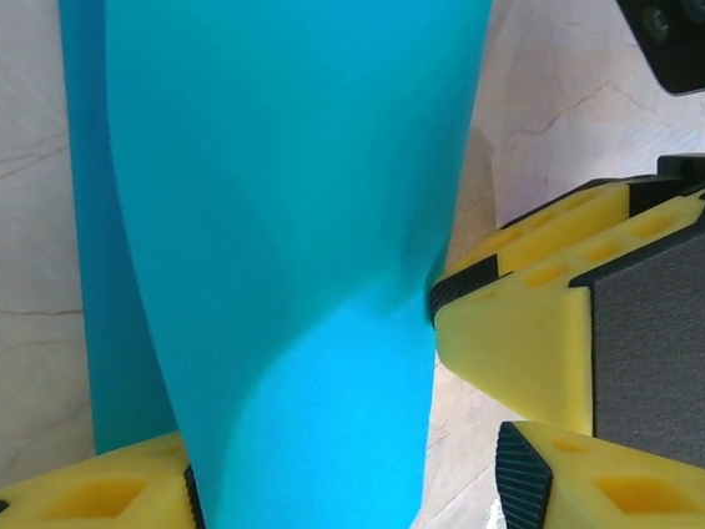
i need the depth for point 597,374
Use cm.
Approx. 9.3 centimetres

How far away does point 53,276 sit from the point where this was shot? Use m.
Approx. 0.075 metres

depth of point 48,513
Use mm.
Approx. 63 millimetres

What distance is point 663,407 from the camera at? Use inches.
Approx. 3.7 inches

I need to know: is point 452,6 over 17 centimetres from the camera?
No

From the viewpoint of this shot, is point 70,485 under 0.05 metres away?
No

